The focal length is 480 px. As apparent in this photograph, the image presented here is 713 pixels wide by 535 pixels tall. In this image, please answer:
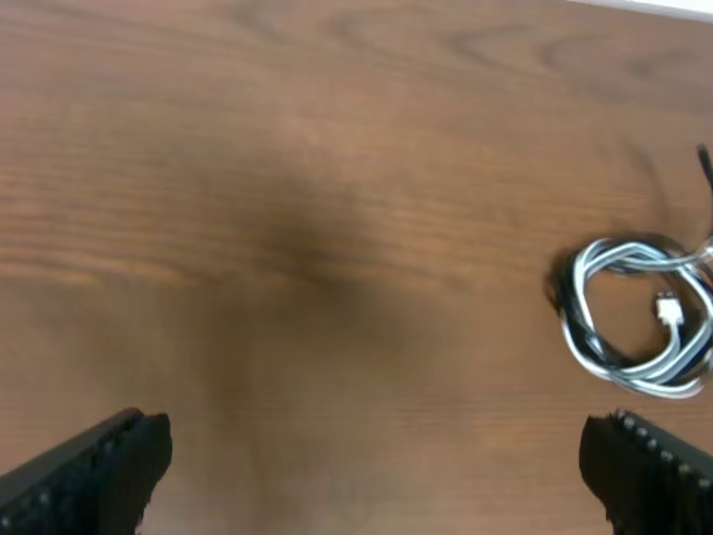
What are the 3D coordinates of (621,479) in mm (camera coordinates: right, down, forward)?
(49, 39, 86)

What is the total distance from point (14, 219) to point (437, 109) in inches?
12.60

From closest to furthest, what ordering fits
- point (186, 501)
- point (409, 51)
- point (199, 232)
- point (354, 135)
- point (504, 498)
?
point (186, 501), point (504, 498), point (199, 232), point (354, 135), point (409, 51)

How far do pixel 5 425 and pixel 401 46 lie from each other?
1.324ft

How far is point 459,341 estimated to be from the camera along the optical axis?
32.3cm

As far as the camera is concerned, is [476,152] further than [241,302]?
Yes

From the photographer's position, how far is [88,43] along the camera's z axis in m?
0.382

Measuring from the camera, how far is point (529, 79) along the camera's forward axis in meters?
0.445

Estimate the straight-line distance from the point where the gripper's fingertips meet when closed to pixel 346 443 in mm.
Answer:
202

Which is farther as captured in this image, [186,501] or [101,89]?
[101,89]

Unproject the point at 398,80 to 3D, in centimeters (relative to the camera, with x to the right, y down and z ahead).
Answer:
(3.7, -16.2, 41.7)

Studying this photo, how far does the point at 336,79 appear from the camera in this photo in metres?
0.406

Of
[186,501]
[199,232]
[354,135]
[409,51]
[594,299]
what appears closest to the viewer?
[186,501]

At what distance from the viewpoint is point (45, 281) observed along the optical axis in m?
0.299

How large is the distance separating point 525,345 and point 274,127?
9.70 inches

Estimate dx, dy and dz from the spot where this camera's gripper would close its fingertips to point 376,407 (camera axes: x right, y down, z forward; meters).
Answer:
(0.009, 0.052, 0.200)

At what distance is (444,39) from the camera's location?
45.0 cm

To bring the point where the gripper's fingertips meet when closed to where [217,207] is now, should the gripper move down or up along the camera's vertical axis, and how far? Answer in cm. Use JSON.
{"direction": "up", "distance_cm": 7.5}

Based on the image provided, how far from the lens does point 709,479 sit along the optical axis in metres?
0.065

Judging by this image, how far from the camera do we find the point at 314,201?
1.155 ft

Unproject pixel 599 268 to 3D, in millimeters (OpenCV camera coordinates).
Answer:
(187, 1, 362)

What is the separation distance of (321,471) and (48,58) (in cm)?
35.9

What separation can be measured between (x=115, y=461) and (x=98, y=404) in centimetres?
21.8

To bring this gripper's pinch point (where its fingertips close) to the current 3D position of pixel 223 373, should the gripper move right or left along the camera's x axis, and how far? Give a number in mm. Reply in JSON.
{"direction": "left", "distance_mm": 82}

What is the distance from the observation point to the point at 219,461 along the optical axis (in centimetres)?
27.1

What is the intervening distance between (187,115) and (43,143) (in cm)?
9.8

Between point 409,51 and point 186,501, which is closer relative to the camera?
point 186,501
